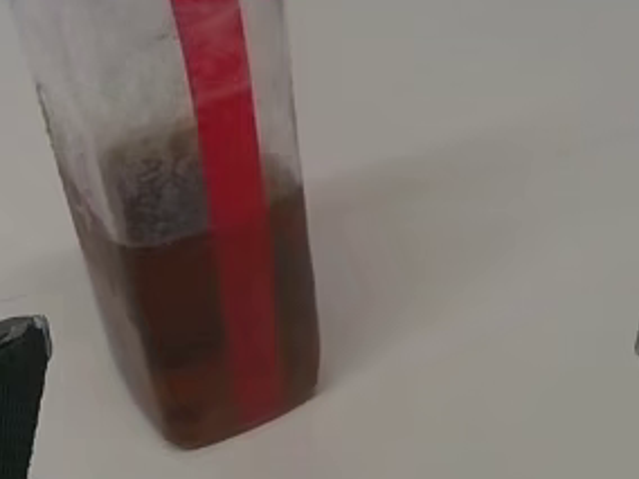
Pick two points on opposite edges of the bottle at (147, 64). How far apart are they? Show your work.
True size: about 4.8 cm
Endpoints: (39, 94), (285, 28)
Size in pixels = sqrt((285 - 39)^2 + (94 - 28)^2) = 255 px
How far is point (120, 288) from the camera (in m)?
0.185
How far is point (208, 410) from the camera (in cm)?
19.8
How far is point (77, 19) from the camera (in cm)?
15.0
